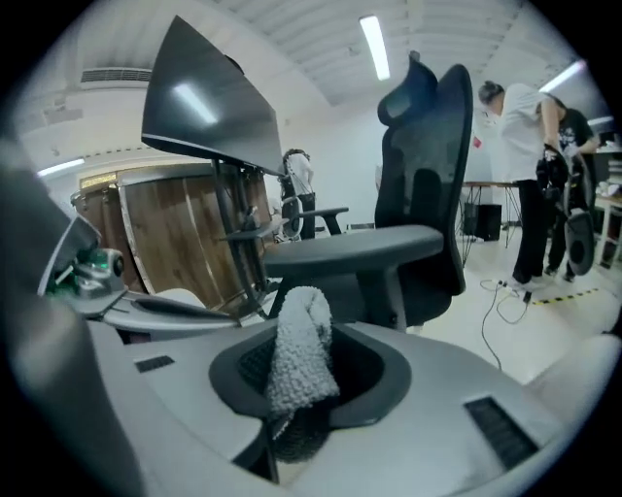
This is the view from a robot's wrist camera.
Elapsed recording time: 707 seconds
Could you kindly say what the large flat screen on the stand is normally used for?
Displaying images or video
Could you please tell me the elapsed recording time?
707 seconds
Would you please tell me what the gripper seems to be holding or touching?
A fluffy, light grey cloth-like item
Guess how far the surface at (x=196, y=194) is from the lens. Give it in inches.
27.6
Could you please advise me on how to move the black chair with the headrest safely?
Hold it firmly by its backrest and roll or slide it slowly, keeping clear of the cables on the floor.
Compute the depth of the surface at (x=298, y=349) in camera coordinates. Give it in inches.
2.9
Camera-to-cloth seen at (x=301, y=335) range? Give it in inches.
3.2
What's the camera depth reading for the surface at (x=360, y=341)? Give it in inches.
2.7
